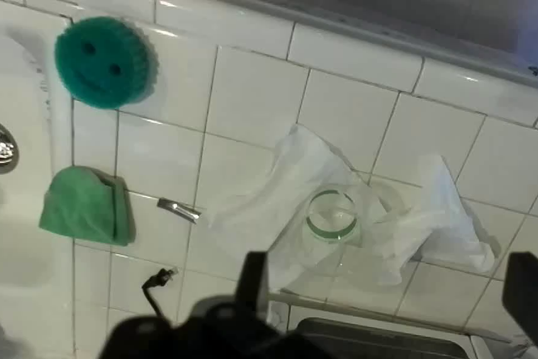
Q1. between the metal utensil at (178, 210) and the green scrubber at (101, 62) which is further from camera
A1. The metal utensil is the farther one.

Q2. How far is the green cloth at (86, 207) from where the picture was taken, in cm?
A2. Roughly 60.8 cm from the viewpoint.

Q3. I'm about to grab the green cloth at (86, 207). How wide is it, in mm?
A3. 121 mm wide.

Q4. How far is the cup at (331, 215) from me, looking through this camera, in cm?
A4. The cup at (331, 215) sits about 61.8 cm away.

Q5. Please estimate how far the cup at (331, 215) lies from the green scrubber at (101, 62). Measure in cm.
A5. ~33.7 cm

